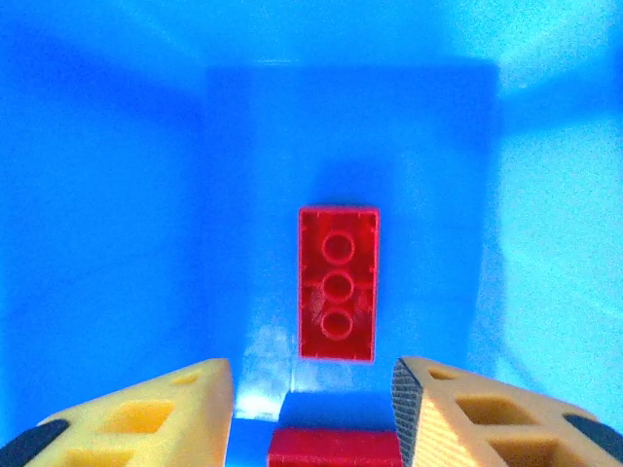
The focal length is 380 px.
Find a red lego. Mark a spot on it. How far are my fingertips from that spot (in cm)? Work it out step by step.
Where the fingertips would meet: pixel (313, 379), depth: about 9.3 cm
Red lego: pixel (338, 237), depth: about 15.7 cm
Ahead = object depth - fingertip depth = 15.7 - 9.3 = 6.4 cm
Right of the fingertips: about 1.1 cm
Down from the fingertips: about -3.4 cm
Distance = sqrt(ahead^2 + right^2 + down^2) = sqrt(6.4^2 + 1.1^2 + (-3.4)^2) = 7.3 cm
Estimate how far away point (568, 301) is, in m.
0.120
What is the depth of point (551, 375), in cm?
12.6
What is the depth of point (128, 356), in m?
0.122
